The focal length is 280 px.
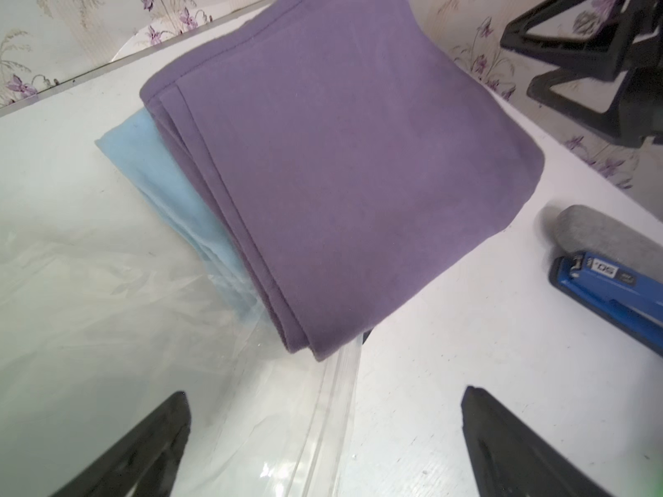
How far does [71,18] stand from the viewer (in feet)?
1.10

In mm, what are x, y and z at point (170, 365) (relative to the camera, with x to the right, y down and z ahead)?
(-137, 94, 238)

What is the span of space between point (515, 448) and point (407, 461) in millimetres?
196

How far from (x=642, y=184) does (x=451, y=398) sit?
1.345 ft

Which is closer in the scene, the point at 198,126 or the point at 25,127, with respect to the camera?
the point at 198,126

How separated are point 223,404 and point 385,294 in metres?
0.16

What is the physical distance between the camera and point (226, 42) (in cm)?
24.1

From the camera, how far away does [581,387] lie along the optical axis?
0.870 ft

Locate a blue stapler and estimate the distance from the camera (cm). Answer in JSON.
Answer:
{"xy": [627, 296], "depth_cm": 26.6}

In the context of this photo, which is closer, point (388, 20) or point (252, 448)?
point (252, 448)

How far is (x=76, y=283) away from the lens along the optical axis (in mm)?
256

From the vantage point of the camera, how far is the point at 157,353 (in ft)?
0.79

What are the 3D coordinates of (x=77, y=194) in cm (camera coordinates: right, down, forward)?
(-26.6, -5.4, 28.9)

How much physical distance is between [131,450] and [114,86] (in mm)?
429

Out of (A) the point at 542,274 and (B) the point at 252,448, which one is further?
(A) the point at 542,274

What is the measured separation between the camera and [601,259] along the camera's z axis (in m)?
0.28

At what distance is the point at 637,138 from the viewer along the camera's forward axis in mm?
202

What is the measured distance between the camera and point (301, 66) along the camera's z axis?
0.24 meters
